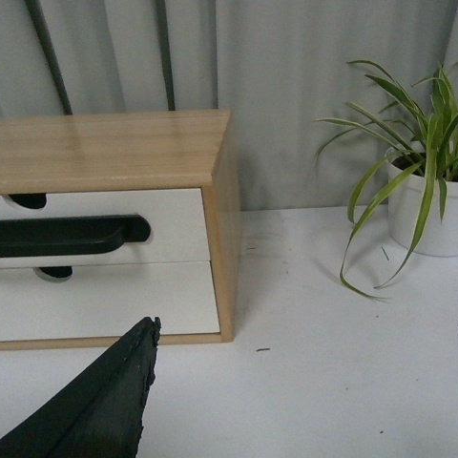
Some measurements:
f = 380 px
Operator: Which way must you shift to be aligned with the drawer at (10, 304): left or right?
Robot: left
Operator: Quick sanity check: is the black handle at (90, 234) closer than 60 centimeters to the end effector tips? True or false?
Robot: true
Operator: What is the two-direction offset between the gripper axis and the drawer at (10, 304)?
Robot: 28.7 centimeters to the left, 20.2 centimeters down
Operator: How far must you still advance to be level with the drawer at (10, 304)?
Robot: ~23.8 centimeters
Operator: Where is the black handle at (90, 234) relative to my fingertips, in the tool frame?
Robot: 16.8 centimeters to the left, 10.2 centimeters down, 22.0 centimeters forward
